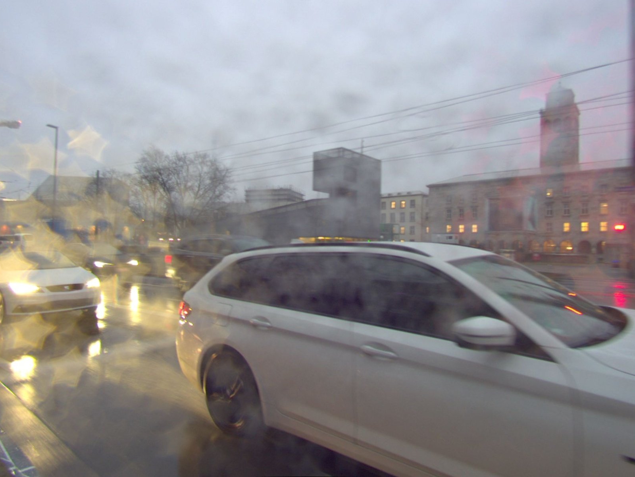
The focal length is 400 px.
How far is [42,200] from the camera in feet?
96.5

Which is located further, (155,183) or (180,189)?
(180,189)

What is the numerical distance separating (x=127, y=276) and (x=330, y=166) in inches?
1479

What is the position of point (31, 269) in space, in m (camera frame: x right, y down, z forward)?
(-6.01, 0.62, 8.20)

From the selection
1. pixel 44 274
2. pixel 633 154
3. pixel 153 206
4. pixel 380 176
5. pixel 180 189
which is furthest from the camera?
pixel 180 189

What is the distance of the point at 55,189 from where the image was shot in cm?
2521

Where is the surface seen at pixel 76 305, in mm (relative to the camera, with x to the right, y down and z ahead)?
(-4998, 1356, 8114)

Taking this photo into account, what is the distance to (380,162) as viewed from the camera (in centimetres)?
5594

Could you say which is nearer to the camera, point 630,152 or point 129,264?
point 129,264

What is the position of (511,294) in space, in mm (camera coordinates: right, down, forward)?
(1573, 439, 3254)

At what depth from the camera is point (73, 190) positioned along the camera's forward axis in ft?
254

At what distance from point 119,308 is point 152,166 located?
6134 cm

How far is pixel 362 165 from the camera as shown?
5263cm

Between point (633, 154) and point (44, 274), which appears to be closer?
point (44, 274)

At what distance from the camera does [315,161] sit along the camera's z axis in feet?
169

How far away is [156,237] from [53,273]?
220ft

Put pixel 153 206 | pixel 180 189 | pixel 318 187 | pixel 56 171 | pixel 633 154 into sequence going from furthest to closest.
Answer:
pixel 180 189
pixel 153 206
pixel 318 187
pixel 56 171
pixel 633 154

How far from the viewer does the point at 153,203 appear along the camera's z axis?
7744 cm

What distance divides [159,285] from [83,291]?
17.9 ft

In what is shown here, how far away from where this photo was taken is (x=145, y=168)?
70.9m

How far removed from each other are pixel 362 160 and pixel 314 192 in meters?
7.66

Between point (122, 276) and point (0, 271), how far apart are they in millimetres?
7109

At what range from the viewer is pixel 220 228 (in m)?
64.4
